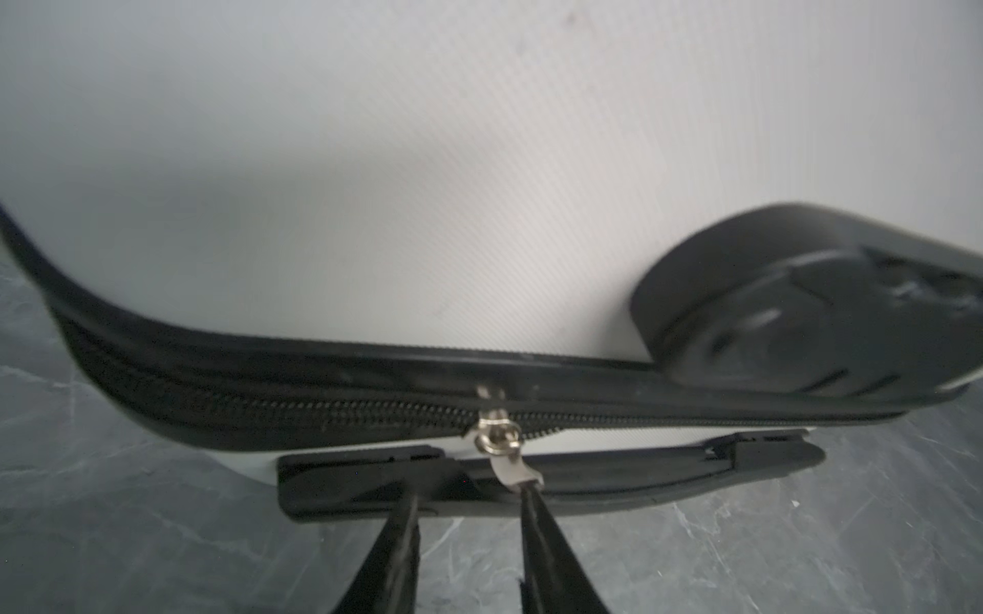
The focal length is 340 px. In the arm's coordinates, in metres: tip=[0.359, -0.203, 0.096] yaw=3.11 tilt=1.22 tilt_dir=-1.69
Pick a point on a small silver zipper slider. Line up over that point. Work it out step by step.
Small silver zipper slider: pixel (496, 433)
Spot straight below the gripper: (426, 564)
Gap right in the image ≈ 0.004 m
Gap up in the image ≈ 0.014 m
Image right, in the arm's axes = (cos(yaw), sin(yaw)) = (cos(3.11), sin(3.11)) = (-1.000, 0.032)
Image up, in the arm's axes = (-sin(yaw), cos(yaw)) = (-0.032, -1.000)
Move = gap right × image right + gap up × image up = 0.004 × (-1.000, 0.032) + 0.014 × (-0.032, -1.000) = (-0.004, -0.014) m
New position = tip + move = (0.359, -0.203) + (-0.004, -0.014) = (0.355, -0.217) m
Distance to move = √((-0.004)² + (-0.014)²) = 0.015 m
Already lined up (within 0.02 m)? 0.015 < 0.02, so yes
